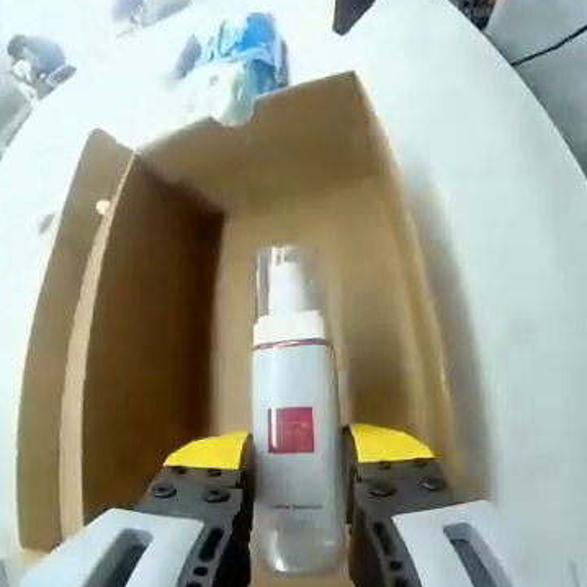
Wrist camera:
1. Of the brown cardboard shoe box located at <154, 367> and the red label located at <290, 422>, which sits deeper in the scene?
brown cardboard shoe box
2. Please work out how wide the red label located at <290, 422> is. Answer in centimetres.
1.3
